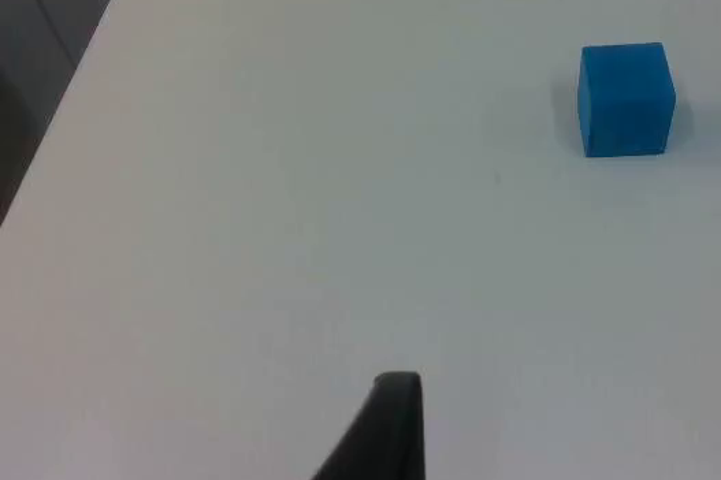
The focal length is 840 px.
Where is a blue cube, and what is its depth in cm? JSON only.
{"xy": [624, 86], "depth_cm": 48.6}
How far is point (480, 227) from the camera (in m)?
0.488
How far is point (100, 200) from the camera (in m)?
0.512
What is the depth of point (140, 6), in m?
0.640
